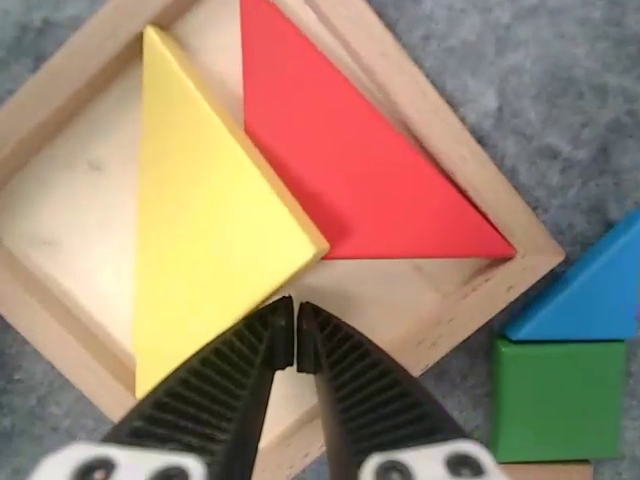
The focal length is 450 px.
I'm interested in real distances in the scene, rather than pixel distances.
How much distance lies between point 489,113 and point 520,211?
27 mm

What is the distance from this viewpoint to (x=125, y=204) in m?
0.126

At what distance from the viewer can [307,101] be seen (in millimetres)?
117

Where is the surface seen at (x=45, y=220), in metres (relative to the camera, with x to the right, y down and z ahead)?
(-0.075, -0.004, 0.127)

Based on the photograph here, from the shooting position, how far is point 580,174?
0.406 feet

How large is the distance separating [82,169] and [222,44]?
0.167 ft

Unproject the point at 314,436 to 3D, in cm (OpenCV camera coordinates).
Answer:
(0.0, 5.8, 13.2)

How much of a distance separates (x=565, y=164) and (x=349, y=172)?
0.059 metres

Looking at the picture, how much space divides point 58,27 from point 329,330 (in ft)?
0.346

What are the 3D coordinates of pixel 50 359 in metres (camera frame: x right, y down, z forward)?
(-0.073, 0.035, 0.127)

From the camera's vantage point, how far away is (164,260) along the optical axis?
0.123 m

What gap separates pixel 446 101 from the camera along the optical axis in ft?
0.397

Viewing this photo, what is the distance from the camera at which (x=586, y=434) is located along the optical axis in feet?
0.428

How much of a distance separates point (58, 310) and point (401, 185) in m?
0.100

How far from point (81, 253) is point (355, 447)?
94 millimetres

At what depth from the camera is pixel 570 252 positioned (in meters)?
0.127

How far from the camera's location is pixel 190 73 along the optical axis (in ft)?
0.379

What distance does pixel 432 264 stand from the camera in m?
0.127
